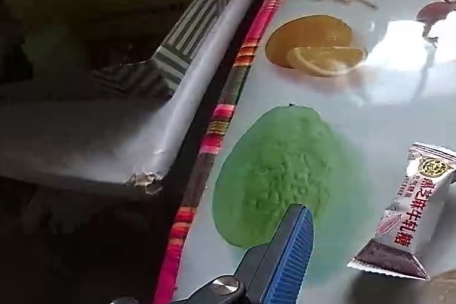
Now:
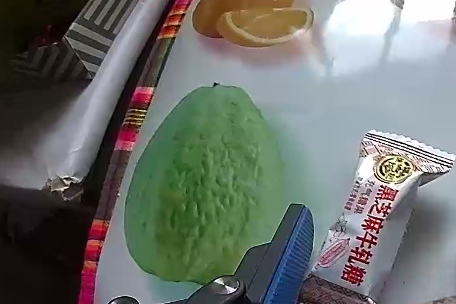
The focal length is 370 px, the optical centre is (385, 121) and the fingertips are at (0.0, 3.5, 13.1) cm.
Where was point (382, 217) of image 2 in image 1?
[425, 199]
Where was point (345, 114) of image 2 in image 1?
[395, 129]
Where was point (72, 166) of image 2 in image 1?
[156, 166]
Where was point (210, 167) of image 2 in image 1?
[289, 166]
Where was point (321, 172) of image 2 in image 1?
[378, 170]
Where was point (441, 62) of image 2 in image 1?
out of view
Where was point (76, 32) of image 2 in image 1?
[162, 55]
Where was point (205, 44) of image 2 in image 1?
[278, 72]
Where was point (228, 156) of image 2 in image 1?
[303, 158]
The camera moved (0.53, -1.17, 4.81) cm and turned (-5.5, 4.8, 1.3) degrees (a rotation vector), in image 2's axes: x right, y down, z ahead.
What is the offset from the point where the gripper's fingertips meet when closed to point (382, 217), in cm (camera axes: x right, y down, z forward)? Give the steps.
Match in image 1: (425, 199)
Lens distortion: small
With the camera's turn undone = (425, 199) rotated by (5.5, -4.8, -1.3) degrees = (395, 162)
Disparity in y = 162 - 217 = -55 px
Pixels from centre = 162 - 121 = 41 px
Depth = (focal length * move down - pixels from centre * move ahead) / disparity = (370 * (-1.17) - 41 * 4.81) / (-55) = (-432.9 - 197.21) / (-55) = -630.11 / (-55) = 11.5 cm
Right of the camera = (x - centre x) * depth / focal length = (382 - 385) * 11.5 / 370 = -0.1 cm
Down from the camera = (y - centre y) * depth / focal length = (217 - 121) * 11.5 / 370 = 3.0 cm
Offset = (right, down, depth) - fingertips = (-0.1, 3.0, 11.5) - (0.0, 3.5, 13.1) = (-0.1, -0.5, -1.6) cm
Is that point where the fingertips would close? yes
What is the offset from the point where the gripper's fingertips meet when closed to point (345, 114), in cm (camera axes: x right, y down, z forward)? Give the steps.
Match in image 1: (395, 129)
Lens distortion: small
With the camera's turn undone = (395, 129) rotated by (5.5, -4.8, -1.3) degrees = (364, 94)
Disparity in y = 94 - 114 = -20 px
Pixels from centre = 94 - 121 = -27 px
Depth = (focal length * move down - pixels from centre * move ahead) / disparity = (370 * (-1.17) - (-27) * 4.81) / (-20) = (-432.9 - (-129.87)) / (-20) = -303.03 / (-20) = 15.2 cm
Right of the camera = (x - centre x) * depth / focal length = (345 - 385) * 15.2 / 370 = -1.6 cm
Down from the camera = (y - centre y) * depth / focal length = (114 - 121) * 15.2 / 370 = -0.3 cm
Offset = (right, down, depth) - fingertips = (-1.6, -0.3, 15.2) - (0.0, 3.5, 13.1) = (-1.6, -3.8, 2.1) cm
Is that point where the fingertips would close? no
